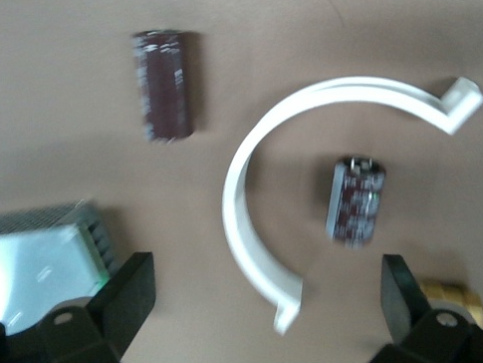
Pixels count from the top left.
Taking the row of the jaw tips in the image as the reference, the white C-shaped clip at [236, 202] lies above it.
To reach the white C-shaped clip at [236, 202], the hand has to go left.
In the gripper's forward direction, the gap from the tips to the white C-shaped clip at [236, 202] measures 8 cm.
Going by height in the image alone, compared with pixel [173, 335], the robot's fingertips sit higher.
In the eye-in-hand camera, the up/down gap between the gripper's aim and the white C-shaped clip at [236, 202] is 1 cm up.
